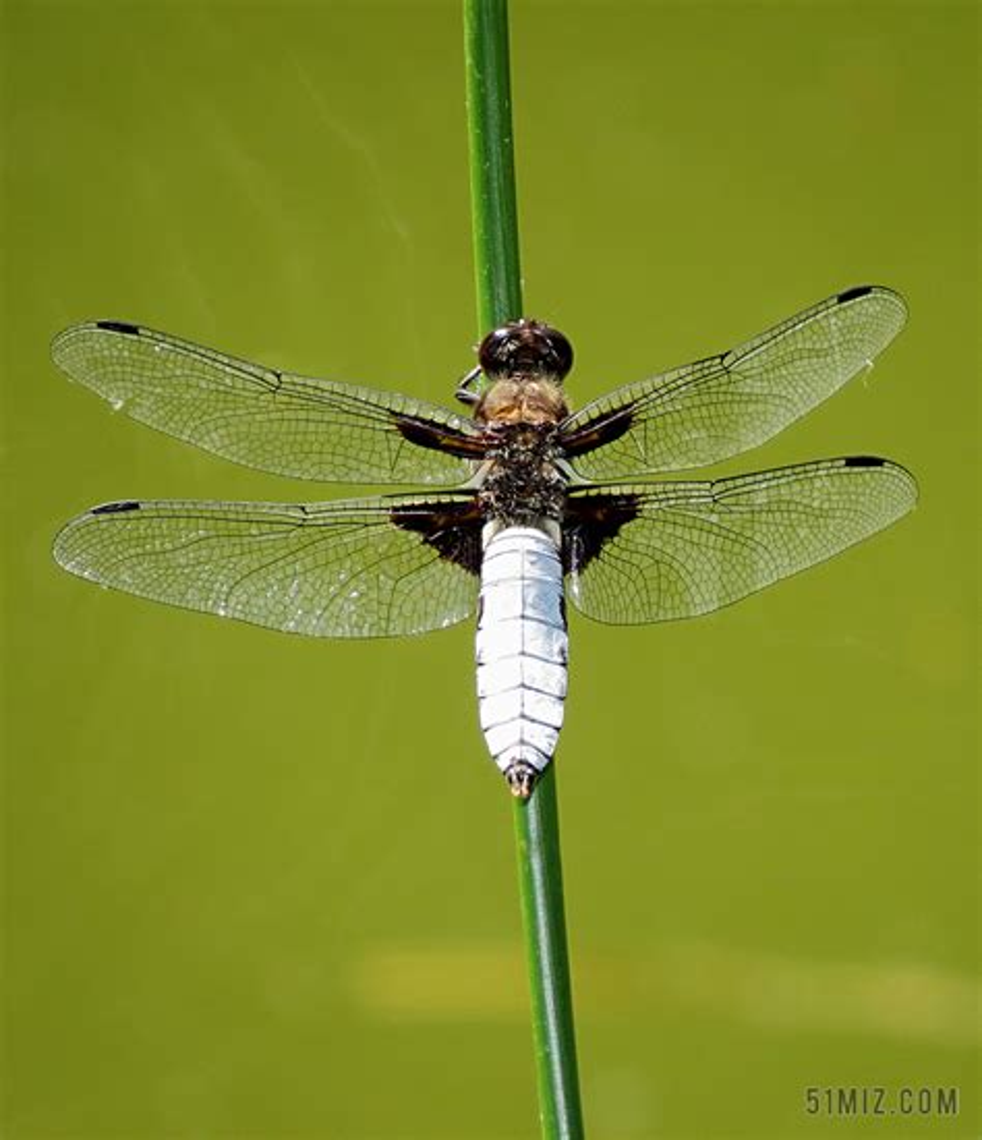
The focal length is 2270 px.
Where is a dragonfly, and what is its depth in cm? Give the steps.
Pixel: (487, 498)
Endpoints: (59, 535), (910, 479)
Span in the image = √((910 - 59)² + (535 - 479)²) = 853 px
Physical span ≈ 7.5 cm
Distance = focal length × physical span / span in the image = 2270 × 7.5 / 853 = 20.0 cm
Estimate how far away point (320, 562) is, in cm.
20.0
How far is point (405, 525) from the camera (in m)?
0.201
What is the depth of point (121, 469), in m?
0.264
